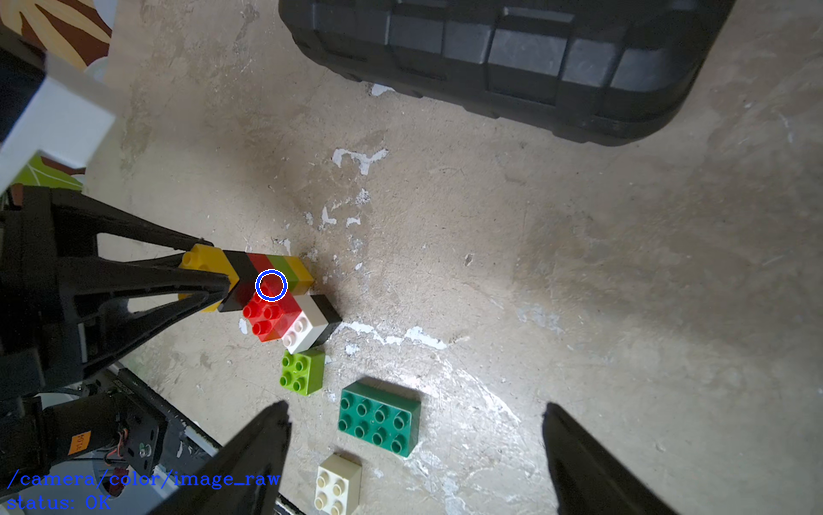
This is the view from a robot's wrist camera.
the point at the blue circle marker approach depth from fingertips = 130 mm
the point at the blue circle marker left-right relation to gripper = left
